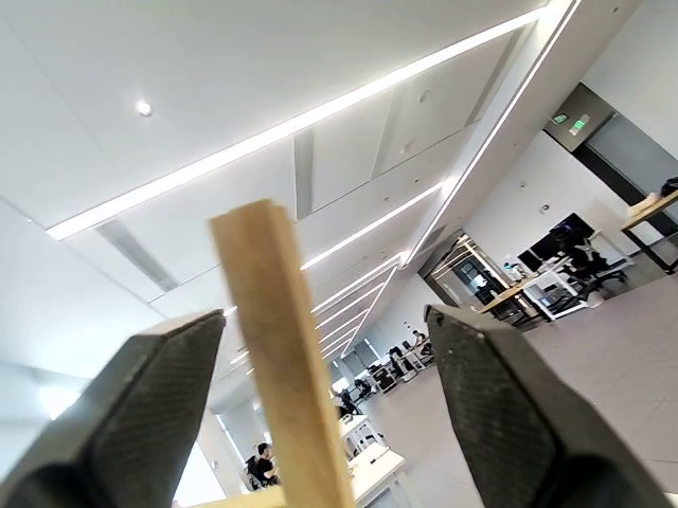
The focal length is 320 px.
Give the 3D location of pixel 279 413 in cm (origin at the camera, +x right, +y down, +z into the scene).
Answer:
(-1.8, 4.3, 10.6)

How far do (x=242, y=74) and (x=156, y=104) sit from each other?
1.428 feet

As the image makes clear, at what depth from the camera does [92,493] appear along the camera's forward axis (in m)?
0.050

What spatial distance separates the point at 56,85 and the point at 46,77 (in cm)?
4.0

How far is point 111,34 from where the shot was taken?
120.8 cm

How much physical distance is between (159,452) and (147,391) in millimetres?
14

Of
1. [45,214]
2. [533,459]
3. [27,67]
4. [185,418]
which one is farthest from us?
[45,214]

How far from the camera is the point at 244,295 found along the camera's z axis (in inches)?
3.97

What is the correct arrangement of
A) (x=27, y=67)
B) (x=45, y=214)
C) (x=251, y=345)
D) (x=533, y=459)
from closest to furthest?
(x=533, y=459) < (x=251, y=345) < (x=27, y=67) < (x=45, y=214)

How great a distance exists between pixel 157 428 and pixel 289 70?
2.025 m

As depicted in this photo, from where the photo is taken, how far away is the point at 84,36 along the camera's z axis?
1.164m

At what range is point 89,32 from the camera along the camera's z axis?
116.6 centimetres

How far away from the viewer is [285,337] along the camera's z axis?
0.326 feet

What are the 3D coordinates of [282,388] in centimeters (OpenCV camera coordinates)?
(-1.7, 3.5, 10.4)

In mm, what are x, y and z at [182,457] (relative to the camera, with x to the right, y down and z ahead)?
(-35, 40, 74)

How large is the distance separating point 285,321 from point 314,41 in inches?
79.44

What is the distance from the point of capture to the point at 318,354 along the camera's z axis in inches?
4.12

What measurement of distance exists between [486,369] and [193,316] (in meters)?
0.074

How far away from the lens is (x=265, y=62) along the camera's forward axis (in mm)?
1615

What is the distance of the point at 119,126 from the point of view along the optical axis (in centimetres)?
147.0

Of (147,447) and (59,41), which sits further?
(59,41)

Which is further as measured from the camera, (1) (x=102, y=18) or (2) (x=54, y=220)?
(2) (x=54, y=220)

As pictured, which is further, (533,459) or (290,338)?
(290,338)
